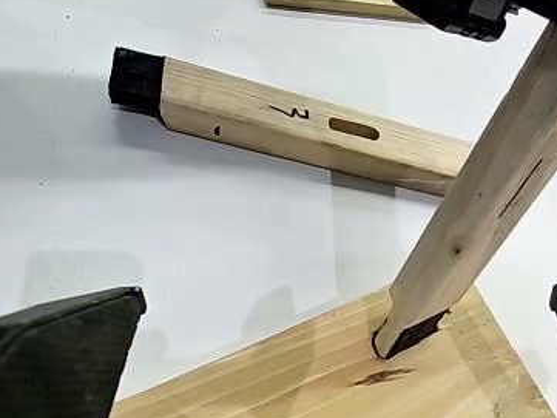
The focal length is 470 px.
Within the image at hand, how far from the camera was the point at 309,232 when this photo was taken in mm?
269

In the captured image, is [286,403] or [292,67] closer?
[286,403]

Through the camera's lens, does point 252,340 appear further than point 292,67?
No

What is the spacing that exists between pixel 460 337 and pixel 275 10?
0.869 ft

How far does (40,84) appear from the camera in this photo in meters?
0.292

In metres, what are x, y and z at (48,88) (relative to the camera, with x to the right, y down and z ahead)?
(-0.126, -0.065, 0.291)

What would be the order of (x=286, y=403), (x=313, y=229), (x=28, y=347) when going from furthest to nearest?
1. (x=313, y=229)
2. (x=286, y=403)
3. (x=28, y=347)

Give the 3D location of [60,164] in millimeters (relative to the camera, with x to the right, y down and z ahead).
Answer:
(-112, -22, 266)

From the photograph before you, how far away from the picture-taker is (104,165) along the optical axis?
0.885 feet

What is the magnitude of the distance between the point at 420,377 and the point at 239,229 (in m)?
0.124

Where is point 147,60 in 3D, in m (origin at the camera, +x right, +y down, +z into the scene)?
(-0.070, -0.079, 0.282)

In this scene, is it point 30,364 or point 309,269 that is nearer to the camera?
point 30,364

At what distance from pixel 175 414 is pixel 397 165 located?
7.27 inches

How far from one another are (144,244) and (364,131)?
0.146m

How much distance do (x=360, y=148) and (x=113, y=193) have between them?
138mm

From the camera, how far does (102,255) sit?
0.796 feet

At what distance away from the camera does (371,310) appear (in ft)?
0.720

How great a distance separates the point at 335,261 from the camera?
0.261m

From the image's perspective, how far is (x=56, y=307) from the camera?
3.15 inches

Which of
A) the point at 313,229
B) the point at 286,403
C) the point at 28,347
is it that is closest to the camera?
the point at 28,347

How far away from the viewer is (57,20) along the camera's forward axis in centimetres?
31.8

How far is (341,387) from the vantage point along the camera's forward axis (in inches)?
7.76

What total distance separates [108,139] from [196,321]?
11.6cm
